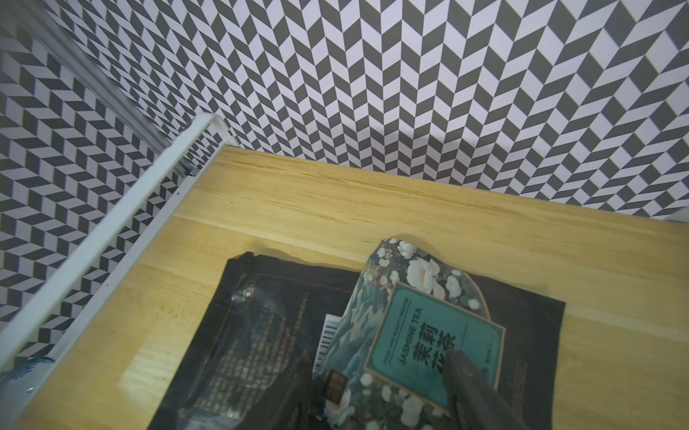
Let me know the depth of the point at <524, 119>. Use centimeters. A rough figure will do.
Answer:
29
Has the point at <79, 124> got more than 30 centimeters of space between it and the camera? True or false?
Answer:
True
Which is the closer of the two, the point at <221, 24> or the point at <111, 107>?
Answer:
point at <221, 24>
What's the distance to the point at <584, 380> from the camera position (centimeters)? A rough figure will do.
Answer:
9
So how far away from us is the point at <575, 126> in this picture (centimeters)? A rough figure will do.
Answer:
28
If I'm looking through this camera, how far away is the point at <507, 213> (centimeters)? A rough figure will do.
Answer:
14
